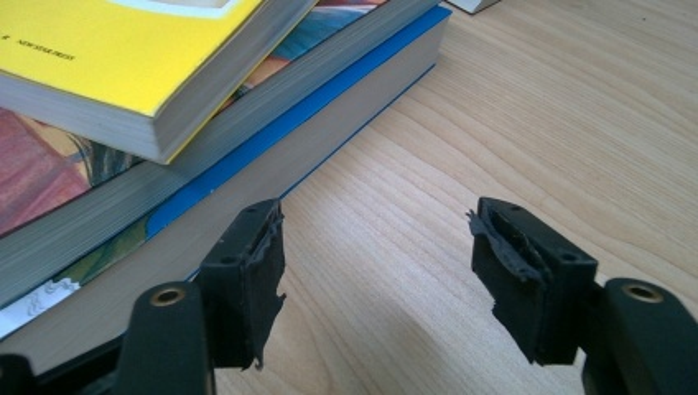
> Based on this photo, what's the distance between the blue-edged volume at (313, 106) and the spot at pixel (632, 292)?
Estimated: 11.1 centimetres.
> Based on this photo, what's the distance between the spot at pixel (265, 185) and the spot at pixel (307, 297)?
Estimated: 4.5 centimetres.
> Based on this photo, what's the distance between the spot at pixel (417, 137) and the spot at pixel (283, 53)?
Estimated: 8.1 centimetres.
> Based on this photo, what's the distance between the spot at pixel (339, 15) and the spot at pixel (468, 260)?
Estimated: 10.9 centimetres.
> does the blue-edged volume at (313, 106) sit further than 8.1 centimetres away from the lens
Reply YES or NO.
YES
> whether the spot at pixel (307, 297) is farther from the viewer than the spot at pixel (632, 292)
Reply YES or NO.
YES
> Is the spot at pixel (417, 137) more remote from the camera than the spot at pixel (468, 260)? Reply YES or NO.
YES
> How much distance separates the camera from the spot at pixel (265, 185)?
Roughly 13.9 centimetres.
